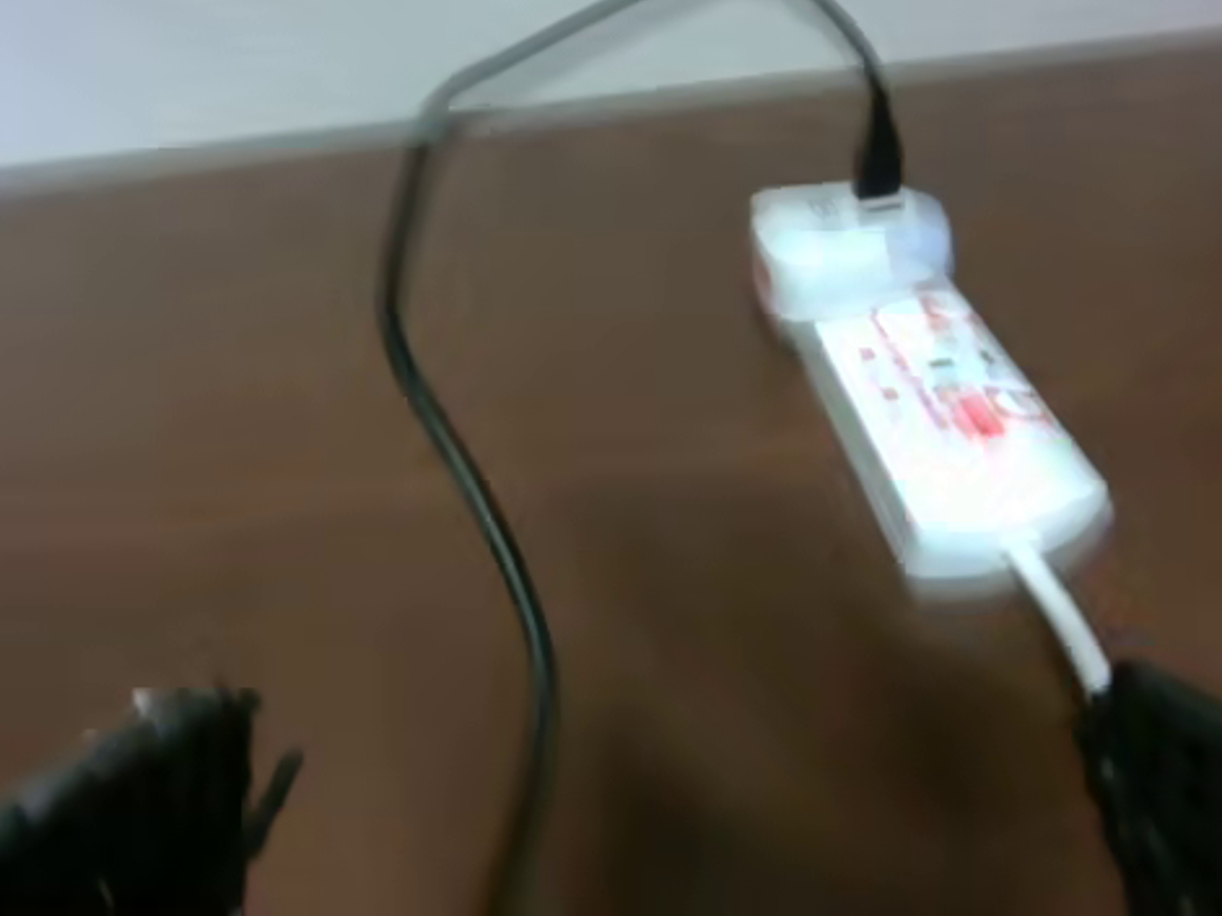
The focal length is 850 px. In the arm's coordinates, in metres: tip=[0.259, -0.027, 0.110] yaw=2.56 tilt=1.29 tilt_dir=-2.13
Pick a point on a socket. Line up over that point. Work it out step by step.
Socket: at (930, 408)
Going straight down, the gripper lands: below the picture
Gap right in the picture: about 0.084 m
Gap up in the picture: about 0.168 m
Picture right, in the arm's axes = (cos(yaw), sin(yaw)) = (cos(2.56), sin(2.56)) = (-0.836, 0.549)
Picture up, in the arm's axes = (-sin(yaw), cos(yaw)) = (-0.549, -0.836)
Move = gap right * picture right + gap up * picture up = 0.084 * (-0.836, 0.549) + 0.168 * (-0.549, -0.836) = (-0.162, -0.094) m
Goal = tip + move = (0.259, -0.027) + (-0.162, -0.094) = (0.097, -0.121) m
Distance to move = sqrt((-0.162)^2 + (-0.094)^2) = 0.187 m
Lined up before the move (within 0.02 m)? 0.187 >= 0.02, so no
